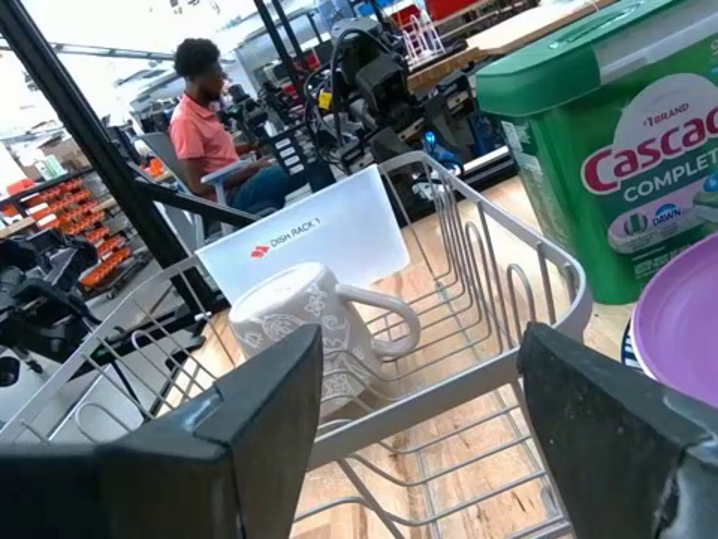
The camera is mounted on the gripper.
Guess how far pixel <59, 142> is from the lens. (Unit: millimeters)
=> around 4379 millimeters
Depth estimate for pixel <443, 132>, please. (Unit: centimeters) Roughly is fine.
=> around 59 centimeters
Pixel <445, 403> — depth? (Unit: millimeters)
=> around 175 millimeters
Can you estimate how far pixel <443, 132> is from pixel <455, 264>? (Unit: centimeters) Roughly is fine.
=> around 18 centimeters
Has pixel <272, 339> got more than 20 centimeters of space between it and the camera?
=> yes
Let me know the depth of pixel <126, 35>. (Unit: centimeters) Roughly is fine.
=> around 432 centimeters
